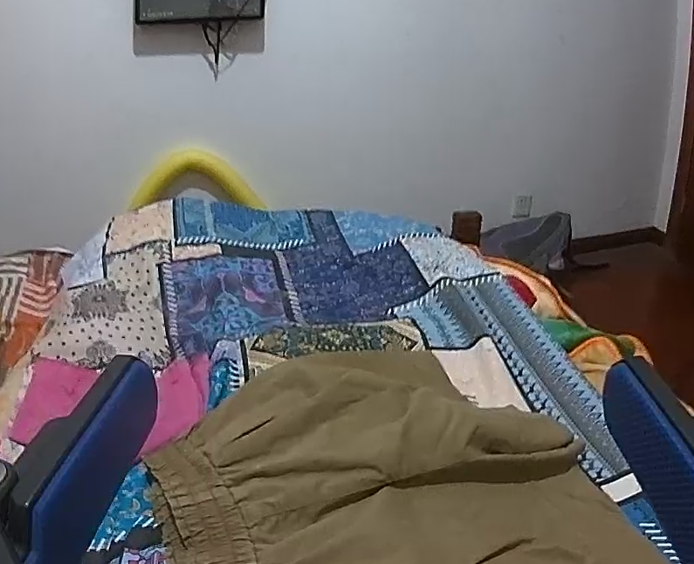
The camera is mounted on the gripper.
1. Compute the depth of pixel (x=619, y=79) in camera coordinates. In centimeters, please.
197.5 centimeters
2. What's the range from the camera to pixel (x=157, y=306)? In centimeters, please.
81.2 centimeters
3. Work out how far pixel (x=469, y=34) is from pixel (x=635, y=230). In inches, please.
53.2 inches
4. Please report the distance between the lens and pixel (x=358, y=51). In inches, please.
64.3 inches
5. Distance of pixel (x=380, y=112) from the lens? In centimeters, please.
174.7 centimeters
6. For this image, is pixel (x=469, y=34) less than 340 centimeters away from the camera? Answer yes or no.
yes
